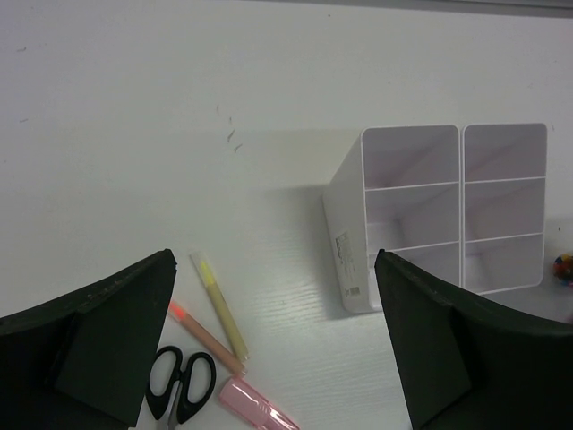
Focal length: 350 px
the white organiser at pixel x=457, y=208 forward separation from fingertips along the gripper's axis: 12.8 centimetres
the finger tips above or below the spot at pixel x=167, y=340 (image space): Above
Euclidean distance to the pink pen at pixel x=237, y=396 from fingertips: 23.2 centimetres
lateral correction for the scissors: Left: 9.0 centimetres
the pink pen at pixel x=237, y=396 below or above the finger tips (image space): Below
